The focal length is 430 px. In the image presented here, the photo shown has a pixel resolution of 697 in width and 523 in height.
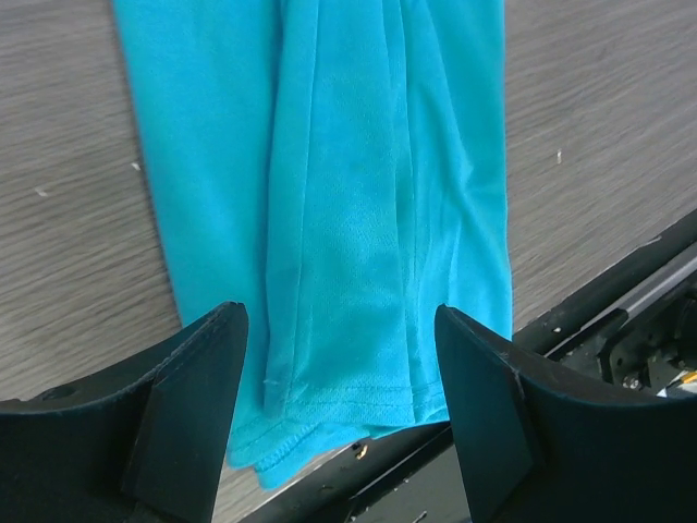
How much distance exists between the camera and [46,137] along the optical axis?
6.22 inches

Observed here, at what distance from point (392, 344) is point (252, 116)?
0.121 metres

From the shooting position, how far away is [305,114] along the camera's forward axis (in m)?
0.184

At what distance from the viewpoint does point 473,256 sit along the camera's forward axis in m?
0.246

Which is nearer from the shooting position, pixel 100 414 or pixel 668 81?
pixel 100 414

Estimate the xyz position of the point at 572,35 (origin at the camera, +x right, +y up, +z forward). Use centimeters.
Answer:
(14.4, 14.7, 27.2)

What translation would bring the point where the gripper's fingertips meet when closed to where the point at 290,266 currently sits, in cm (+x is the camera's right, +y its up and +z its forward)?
(-2.3, 1.7, 4.0)

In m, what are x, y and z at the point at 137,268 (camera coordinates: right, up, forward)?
(-0.088, -0.002, 0.177)

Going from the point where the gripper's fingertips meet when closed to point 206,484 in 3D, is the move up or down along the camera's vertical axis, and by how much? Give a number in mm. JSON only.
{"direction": "down", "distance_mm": 38}

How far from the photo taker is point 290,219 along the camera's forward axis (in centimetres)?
18.8

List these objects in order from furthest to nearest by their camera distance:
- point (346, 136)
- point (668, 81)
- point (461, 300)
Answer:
1. point (668, 81)
2. point (461, 300)
3. point (346, 136)

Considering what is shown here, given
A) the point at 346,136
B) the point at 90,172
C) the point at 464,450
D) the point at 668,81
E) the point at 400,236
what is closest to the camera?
the point at 464,450

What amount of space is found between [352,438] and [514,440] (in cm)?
14.8

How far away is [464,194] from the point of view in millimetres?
230

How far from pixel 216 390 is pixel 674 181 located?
15.30 inches

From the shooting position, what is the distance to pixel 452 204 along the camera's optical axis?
0.233m

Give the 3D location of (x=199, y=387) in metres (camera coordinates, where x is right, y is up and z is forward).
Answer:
(-0.036, -0.030, 0.102)

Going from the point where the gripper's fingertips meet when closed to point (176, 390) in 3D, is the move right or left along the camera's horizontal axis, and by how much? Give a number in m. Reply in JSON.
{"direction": "left", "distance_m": 0.033}

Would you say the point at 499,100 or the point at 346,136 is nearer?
the point at 346,136

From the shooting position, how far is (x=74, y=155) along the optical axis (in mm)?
163

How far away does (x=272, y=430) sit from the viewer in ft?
0.626

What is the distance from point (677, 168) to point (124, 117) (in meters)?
0.396

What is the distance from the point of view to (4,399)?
16.2cm

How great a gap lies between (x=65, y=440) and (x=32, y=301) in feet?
0.454

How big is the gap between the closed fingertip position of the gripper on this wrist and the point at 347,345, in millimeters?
50

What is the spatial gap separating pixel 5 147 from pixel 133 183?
0.043 metres

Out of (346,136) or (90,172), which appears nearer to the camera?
(90,172)
